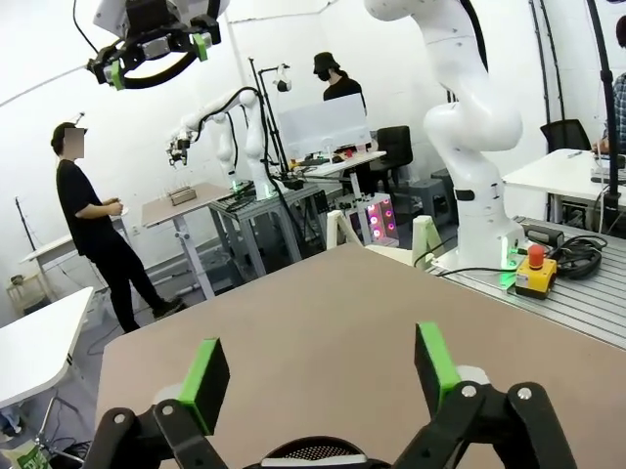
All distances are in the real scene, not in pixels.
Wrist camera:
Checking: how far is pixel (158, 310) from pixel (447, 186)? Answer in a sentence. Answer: It's about 290 cm.
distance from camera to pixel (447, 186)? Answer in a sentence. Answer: Pixel (447, 186) sits about 328 cm away.
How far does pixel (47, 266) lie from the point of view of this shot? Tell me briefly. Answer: Roughly 307 cm from the viewpoint.
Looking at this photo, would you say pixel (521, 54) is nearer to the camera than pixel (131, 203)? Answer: Yes
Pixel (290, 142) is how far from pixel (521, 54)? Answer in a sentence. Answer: It's about 195 cm.
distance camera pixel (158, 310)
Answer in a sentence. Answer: I'd say 278 cm.
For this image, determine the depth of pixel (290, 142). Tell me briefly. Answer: Looks like 283 cm.
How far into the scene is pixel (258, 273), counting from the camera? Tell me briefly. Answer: Close to 237 cm.
